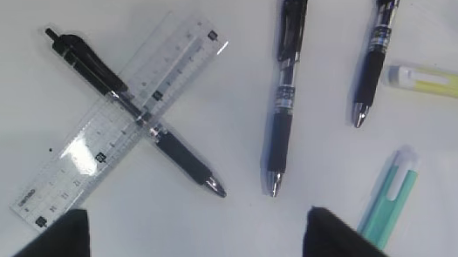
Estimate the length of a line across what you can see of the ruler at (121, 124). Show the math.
True span ≈ 3.5 cm
Opposite edges: (95, 103), (139, 139)
Span in the image = √((139 − 95)² + (139 − 103)²) = 57 px
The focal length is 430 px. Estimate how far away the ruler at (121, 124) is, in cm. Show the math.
Distance from the camera = focal length × true span ÷ span in the image = 430 × 3.5 ÷ 57 = 26.4 cm
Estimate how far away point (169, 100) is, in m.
0.264
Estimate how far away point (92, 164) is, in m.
0.256
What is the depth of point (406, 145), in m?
0.302
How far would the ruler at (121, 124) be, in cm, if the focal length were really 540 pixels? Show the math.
Distance from the camera = focal length × true span ÷ span in the image = 540 × 3.5 ÷ 57 = 33.2 cm
